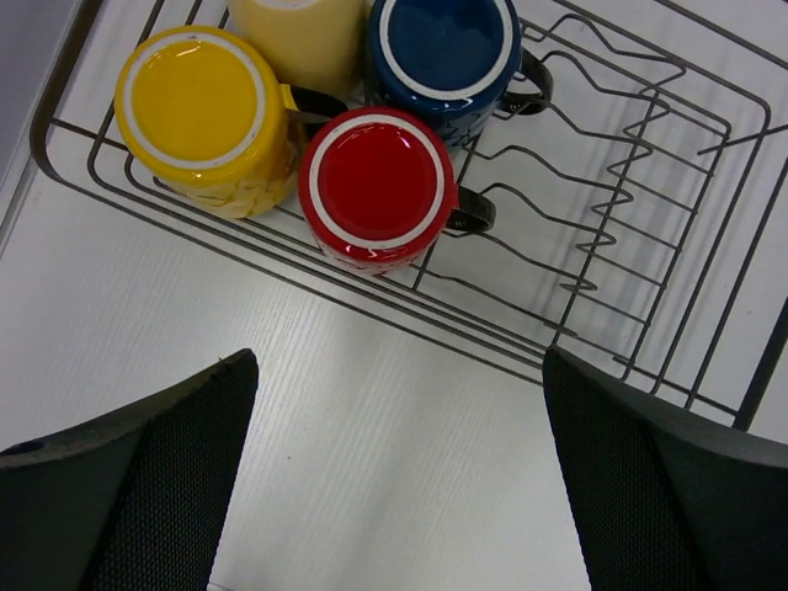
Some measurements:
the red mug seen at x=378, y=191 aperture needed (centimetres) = 7.9
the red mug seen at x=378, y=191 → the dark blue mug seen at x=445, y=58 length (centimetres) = 7.8
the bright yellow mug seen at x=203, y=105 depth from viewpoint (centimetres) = 24.1
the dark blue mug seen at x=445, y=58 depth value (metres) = 0.251
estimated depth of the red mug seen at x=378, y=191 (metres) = 0.248
